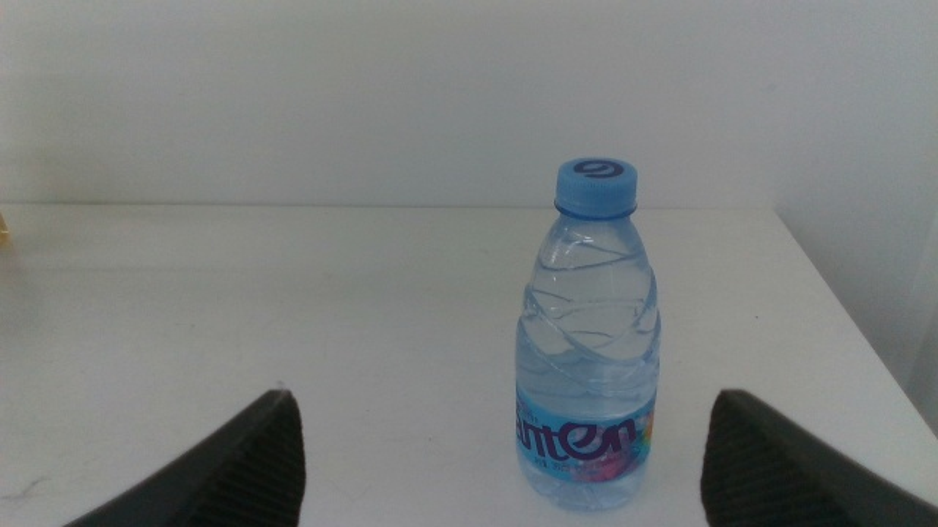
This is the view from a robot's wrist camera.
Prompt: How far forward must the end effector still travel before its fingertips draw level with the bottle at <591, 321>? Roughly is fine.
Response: About 0.14 m.

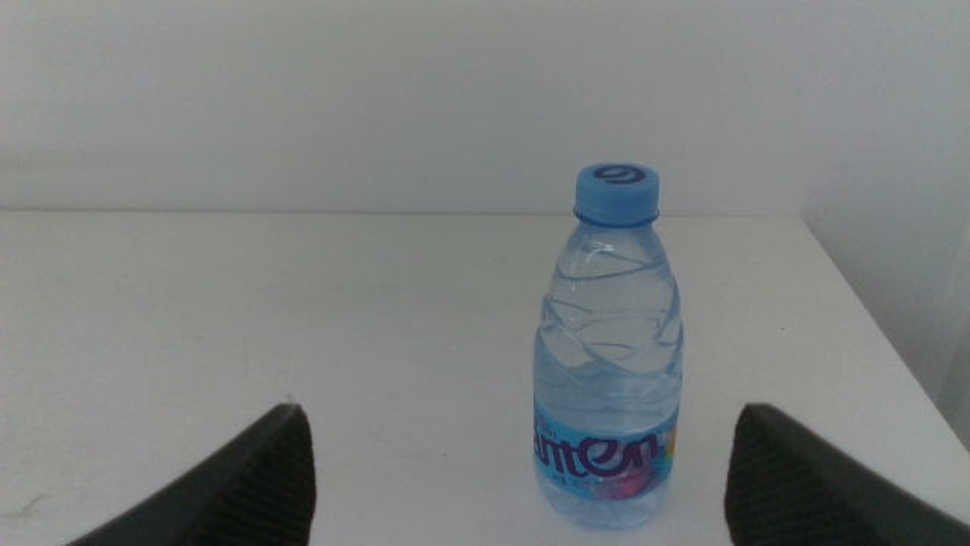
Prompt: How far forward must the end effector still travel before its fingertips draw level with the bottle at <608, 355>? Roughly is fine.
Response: About 0.14 m.

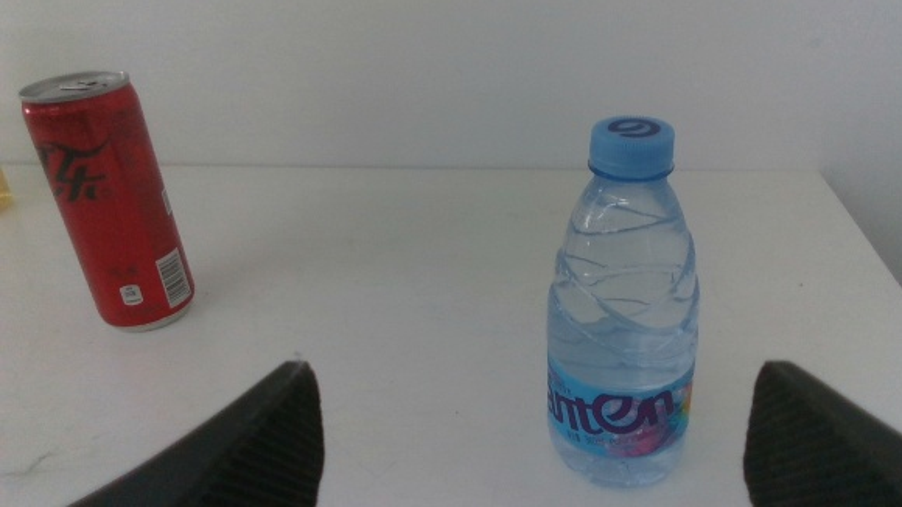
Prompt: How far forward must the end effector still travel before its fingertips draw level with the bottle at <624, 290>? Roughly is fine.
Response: About 0.14 m.

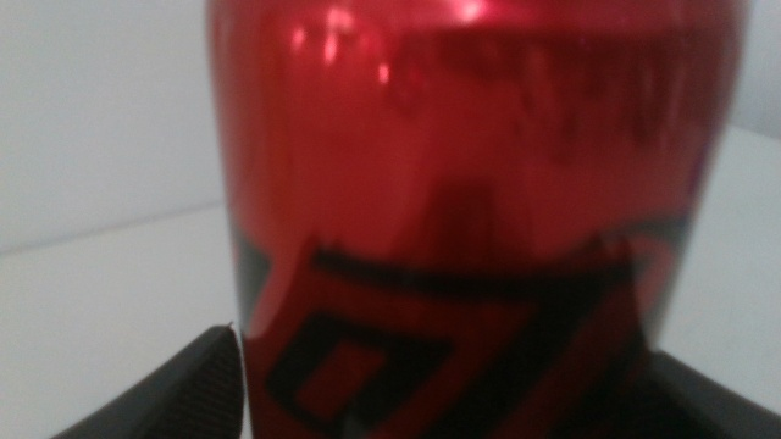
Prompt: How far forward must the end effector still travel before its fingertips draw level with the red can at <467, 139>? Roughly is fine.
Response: About 0.16 m.

